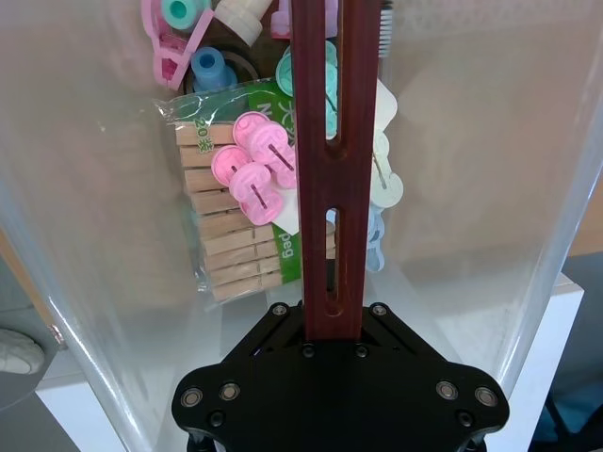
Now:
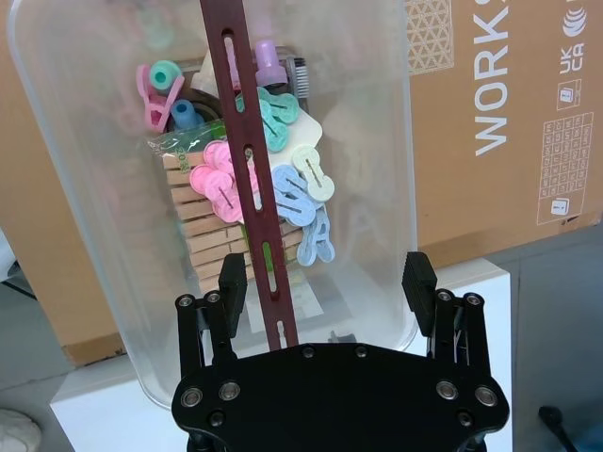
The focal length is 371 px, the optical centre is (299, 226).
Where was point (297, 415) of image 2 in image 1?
on the gripper
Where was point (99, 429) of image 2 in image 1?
[90, 420]
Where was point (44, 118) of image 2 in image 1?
out of view
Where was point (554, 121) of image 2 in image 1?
out of view
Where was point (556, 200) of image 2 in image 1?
out of view
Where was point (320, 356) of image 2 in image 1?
on the gripper
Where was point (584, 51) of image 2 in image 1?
out of view
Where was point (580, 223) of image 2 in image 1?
out of view
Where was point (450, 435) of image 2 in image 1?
on the gripper
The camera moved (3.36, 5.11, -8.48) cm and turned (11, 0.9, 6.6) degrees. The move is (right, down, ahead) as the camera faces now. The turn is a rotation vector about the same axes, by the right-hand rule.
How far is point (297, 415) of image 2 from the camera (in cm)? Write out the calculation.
Same point in image 1: it moves with the camera, so can't triangulate
Depth ≈ 10.3 cm
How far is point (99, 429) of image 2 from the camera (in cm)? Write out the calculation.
Same point in image 1: (90, 420)
Lens distortion: small
With the camera's turn undone = (90, 420) rotated by (-11, -0.9, -6.6) degrees = (84, 553)
Shift in y = 553 − 429 = 124 px
Pixels from centre = 553 − 226 = 327 px
Depth = (focal length × move down − pixels from centre × move ahead) ÷ shift = (371 × 5.11 − 327 × (-8.48)) ÷ 124 = (1895.81 − (-2772.96)) ÷ 124 = 4668.77 ÷ 124 = 37.7 cm
